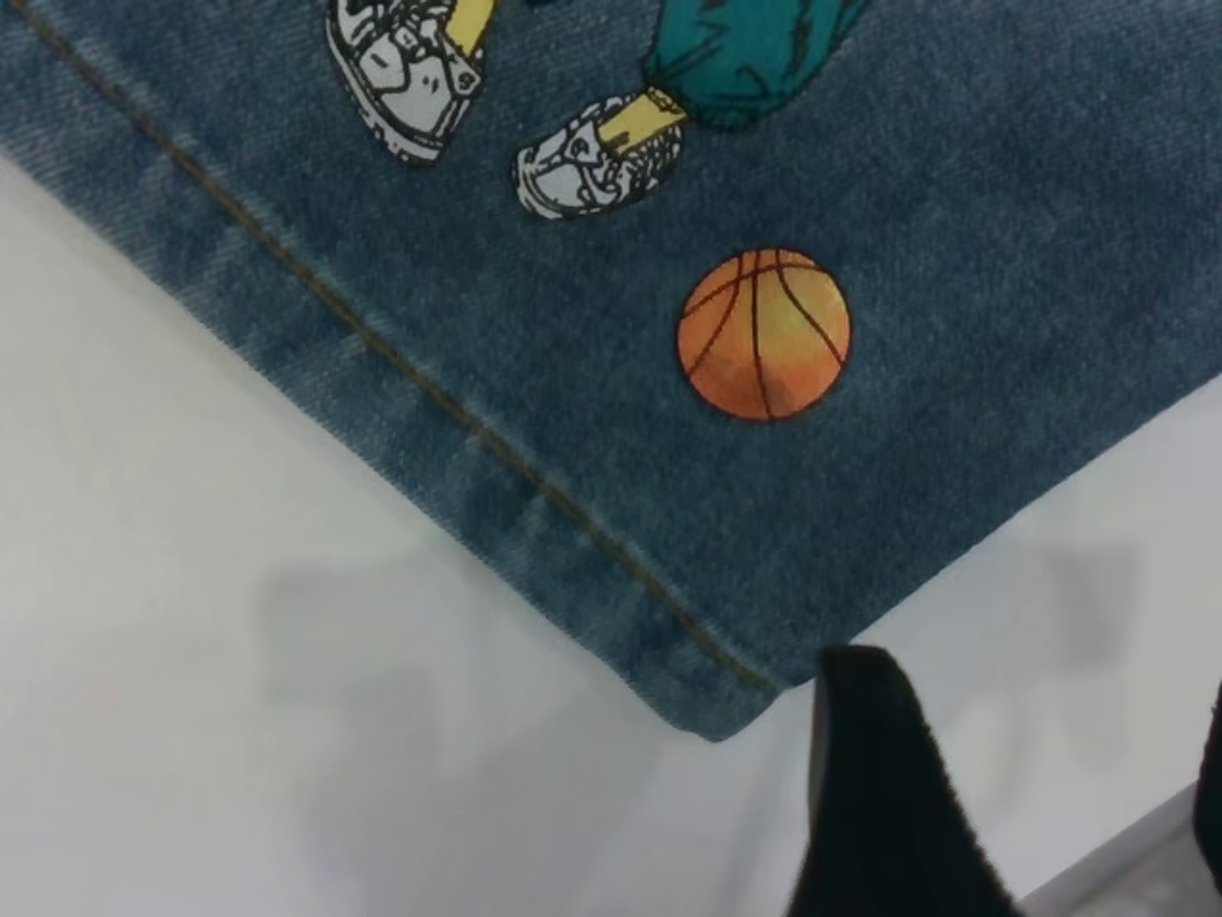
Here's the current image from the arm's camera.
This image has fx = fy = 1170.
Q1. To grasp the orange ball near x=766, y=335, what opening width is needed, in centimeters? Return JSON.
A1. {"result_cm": 2.8}

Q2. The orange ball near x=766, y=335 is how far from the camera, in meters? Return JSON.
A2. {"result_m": 0.191}

